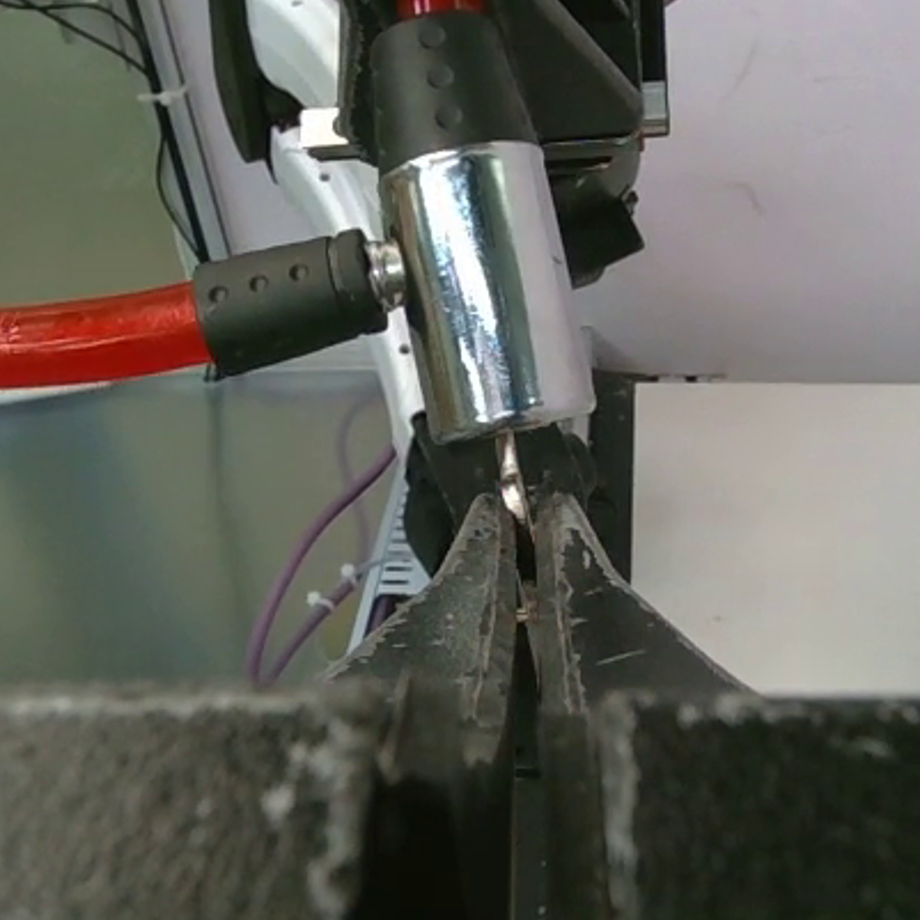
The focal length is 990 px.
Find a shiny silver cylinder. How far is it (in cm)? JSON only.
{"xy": [466, 198], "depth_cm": 13.3}
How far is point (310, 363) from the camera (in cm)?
78.6
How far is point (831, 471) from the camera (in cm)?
64.9
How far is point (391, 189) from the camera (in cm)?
13.7
